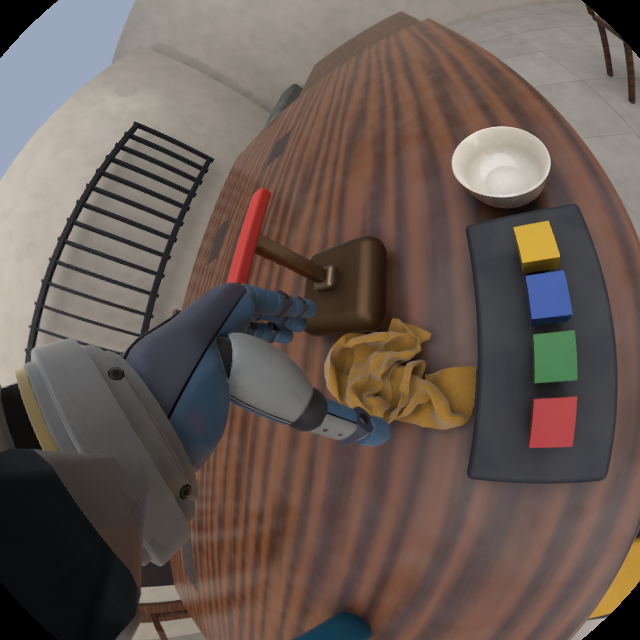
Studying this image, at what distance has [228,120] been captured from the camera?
2497 millimetres

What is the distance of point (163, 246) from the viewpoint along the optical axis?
1974mm

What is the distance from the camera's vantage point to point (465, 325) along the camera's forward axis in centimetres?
20.9

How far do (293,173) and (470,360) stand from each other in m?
0.597

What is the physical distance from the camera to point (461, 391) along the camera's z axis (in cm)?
19.5

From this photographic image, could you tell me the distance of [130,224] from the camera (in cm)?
161.7

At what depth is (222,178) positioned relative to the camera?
2456mm

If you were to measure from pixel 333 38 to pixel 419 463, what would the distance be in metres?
4.245

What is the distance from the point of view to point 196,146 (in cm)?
219.3

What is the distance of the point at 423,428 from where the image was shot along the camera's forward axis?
21.1 centimetres

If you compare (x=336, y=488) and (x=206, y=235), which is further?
(x=206, y=235)

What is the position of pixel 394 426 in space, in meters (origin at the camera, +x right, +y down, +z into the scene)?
(0.077, 0.110, 0.233)

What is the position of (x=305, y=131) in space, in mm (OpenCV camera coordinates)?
(-45, -589, 623)

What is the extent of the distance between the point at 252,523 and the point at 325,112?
1046 mm

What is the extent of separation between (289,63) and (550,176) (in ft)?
13.825

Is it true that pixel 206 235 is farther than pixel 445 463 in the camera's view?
Yes

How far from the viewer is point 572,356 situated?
9.2cm

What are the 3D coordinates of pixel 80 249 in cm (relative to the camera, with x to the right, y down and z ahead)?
(-194.3, -57.2, 129.5)

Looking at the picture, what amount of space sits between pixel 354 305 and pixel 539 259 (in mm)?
181

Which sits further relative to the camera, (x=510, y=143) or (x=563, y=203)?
(x=510, y=143)

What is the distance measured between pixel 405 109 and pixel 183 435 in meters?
0.554

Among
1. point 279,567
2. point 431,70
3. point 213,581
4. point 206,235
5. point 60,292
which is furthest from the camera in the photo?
point 60,292

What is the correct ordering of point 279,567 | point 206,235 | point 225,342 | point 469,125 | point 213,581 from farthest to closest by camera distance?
point 206,235
point 213,581
point 279,567
point 469,125
point 225,342
